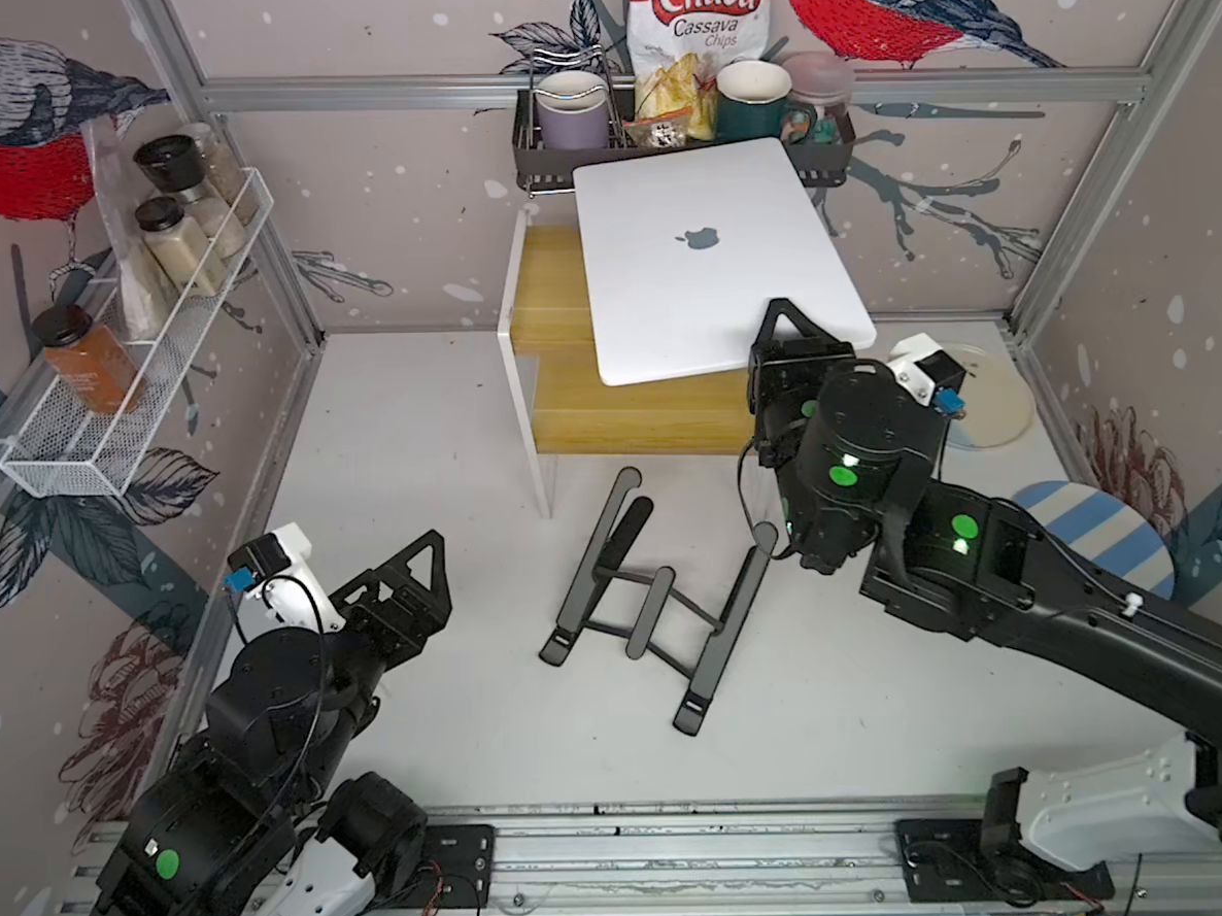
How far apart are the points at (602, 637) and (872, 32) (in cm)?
81.5
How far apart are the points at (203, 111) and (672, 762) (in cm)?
96.5
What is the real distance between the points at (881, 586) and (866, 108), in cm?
78.7
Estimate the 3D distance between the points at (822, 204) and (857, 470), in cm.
82.8
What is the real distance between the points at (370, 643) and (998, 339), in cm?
107.5
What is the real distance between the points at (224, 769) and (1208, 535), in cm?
103.8
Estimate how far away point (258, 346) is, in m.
1.138
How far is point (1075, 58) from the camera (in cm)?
94.7
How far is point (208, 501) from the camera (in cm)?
99.6
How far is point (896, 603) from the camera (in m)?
0.435
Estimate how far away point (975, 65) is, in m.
0.961
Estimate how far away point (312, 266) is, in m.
1.185
